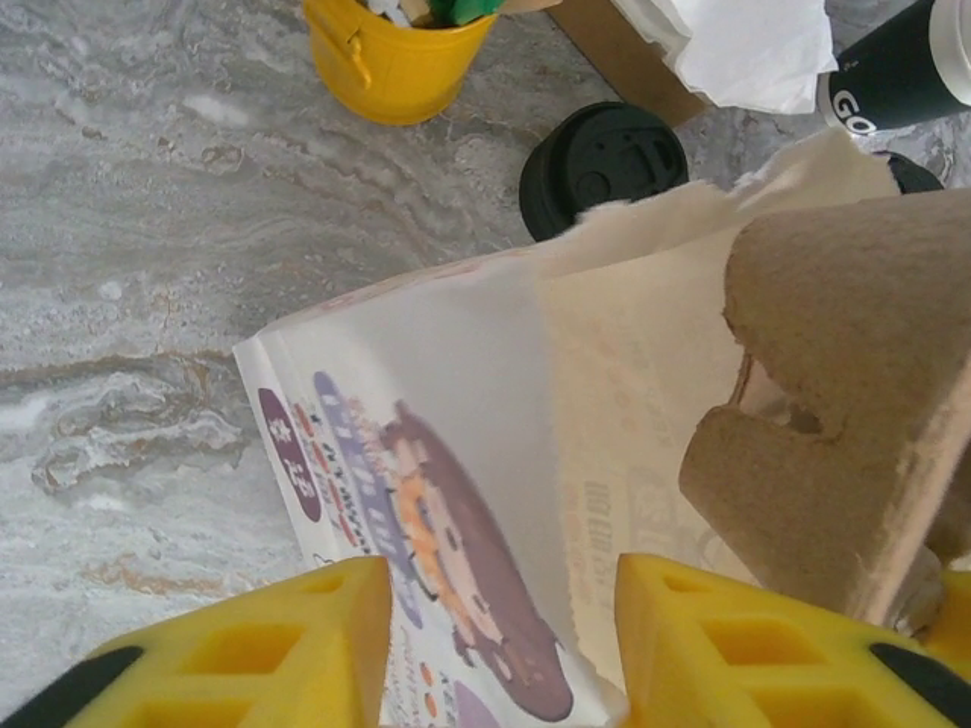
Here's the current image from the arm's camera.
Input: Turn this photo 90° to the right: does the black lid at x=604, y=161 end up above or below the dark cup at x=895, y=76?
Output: above
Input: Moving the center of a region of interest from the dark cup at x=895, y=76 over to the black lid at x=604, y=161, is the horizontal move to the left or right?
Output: left
